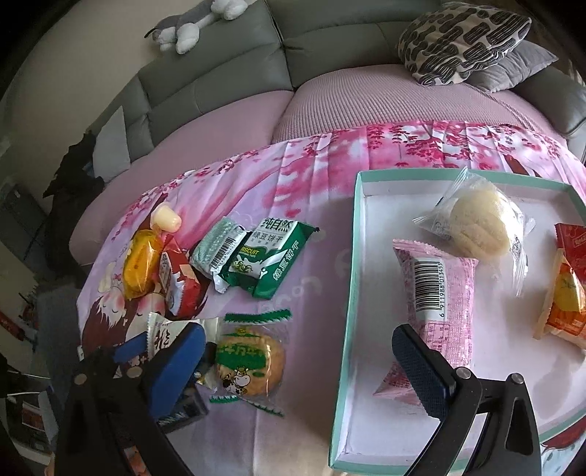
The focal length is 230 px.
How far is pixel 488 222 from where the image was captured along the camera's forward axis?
0.116 meters

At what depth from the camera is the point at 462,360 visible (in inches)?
3.33

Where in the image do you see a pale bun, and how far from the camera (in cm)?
(483, 223), 11.8 cm

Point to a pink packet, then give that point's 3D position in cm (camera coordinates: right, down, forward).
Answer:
[439,293], at (7.9, 1.9, 10.6)

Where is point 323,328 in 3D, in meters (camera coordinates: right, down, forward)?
(0.020, 0.051, 0.159)

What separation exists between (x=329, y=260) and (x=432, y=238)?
0.091 metres

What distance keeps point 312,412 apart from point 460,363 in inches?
3.90

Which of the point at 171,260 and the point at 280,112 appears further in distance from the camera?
the point at 280,112

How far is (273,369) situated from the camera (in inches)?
5.48

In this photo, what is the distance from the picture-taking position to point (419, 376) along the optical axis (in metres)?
0.074

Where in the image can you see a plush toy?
(197,22)

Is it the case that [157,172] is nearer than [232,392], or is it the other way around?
[232,392]

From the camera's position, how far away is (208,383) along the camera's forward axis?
153 millimetres

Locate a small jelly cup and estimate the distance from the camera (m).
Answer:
(166,219), 0.282 m

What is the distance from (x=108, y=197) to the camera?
0.710m

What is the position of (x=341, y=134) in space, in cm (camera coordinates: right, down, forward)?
(6.8, -18.7, 29.8)

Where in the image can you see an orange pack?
(564, 304)

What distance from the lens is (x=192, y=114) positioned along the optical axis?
771 millimetres

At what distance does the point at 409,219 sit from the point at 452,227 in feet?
0.164

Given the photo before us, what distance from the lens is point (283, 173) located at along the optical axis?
0.918 ft

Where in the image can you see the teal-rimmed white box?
(348, 329)

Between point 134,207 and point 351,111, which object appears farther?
point 134,207
